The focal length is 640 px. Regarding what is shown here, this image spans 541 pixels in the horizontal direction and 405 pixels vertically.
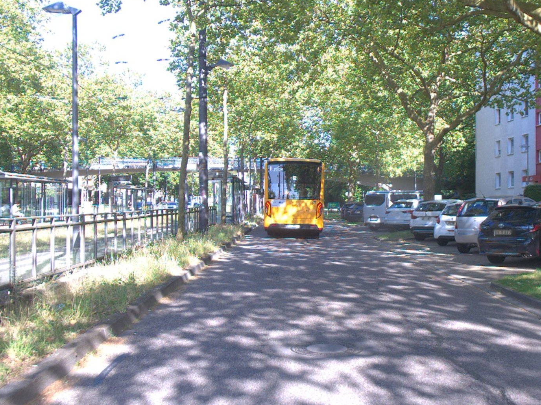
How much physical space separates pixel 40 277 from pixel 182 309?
2.14 metres

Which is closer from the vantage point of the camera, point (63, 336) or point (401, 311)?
point (63, 336)

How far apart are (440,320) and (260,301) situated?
281 centimetres

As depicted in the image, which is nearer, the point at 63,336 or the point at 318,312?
the point at 63,336

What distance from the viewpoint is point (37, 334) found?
243 inches

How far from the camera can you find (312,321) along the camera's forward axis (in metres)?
8.04

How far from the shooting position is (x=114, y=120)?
4748 cm

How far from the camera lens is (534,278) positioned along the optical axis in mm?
10935

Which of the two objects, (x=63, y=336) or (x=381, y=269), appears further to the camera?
(x=381, y=269)

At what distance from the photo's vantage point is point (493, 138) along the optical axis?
57.2 m

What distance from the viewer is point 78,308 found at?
25.6 feet

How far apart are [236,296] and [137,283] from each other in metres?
1.62

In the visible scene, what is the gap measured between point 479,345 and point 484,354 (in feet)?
1.09

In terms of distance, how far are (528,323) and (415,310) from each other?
5.21ft

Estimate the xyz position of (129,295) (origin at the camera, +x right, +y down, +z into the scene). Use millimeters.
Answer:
(-1961, 1229, 8922)

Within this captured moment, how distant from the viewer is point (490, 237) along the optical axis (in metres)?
14.8

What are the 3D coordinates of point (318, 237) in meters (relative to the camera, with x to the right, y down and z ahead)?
(1.98, 1.40, 26.40)

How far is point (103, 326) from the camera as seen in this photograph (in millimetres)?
7043

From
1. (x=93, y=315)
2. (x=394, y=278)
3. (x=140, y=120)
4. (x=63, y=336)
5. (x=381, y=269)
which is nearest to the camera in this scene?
(x=63, y=336)

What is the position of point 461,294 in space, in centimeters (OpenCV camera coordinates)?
(318, 147, 1046)

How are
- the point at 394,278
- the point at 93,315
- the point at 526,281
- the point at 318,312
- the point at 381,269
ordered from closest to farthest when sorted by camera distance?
the point at 93,315
the point at 318,312
the point at 526,281
the point at 394,278
the point at 381,269

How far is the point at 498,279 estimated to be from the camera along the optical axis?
11.2 metres

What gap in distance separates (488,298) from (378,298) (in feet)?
5.76
